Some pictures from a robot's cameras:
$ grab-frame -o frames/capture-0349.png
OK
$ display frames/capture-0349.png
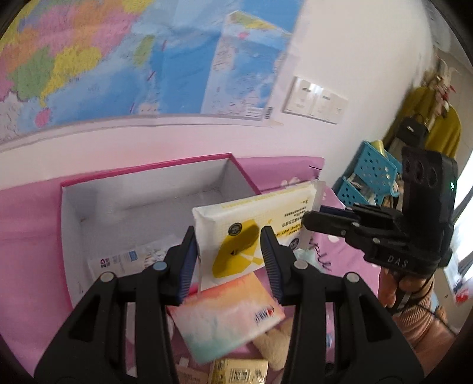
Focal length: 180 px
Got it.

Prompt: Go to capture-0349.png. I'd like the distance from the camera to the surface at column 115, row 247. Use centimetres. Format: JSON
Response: {"result_cm": 22.4}

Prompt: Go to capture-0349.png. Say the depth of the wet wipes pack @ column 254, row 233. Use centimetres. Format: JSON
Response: {"result_cm": 12.9}

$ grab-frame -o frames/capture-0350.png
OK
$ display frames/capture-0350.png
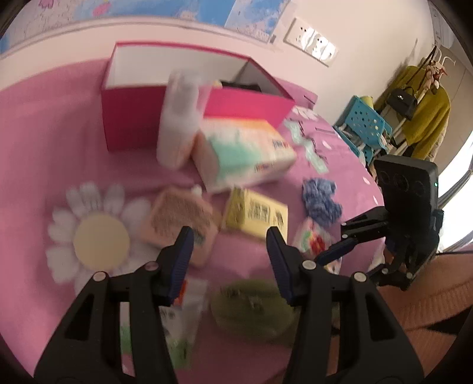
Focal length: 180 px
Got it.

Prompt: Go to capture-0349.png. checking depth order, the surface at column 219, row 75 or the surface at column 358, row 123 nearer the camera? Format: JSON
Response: {"result": "surface at column 219, row 75"}

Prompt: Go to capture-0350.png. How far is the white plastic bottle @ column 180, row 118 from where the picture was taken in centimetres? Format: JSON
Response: {"result_cm": 16.7}

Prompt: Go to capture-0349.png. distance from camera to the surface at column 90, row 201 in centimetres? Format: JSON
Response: {"result_cm": 21.7}

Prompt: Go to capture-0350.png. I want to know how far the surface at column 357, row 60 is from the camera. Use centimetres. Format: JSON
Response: {"result_cm": 47.1}

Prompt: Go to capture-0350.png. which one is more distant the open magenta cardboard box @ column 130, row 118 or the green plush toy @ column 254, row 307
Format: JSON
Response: {"result": "open magenta cardboard box"}

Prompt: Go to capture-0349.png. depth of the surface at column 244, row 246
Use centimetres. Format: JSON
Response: {"result_cm": 12.8}

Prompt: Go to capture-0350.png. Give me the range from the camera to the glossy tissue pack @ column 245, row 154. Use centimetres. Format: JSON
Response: {"result_cm": 19.8}

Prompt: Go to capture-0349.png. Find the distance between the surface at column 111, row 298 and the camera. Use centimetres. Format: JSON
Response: {"result_cm": 5.1}

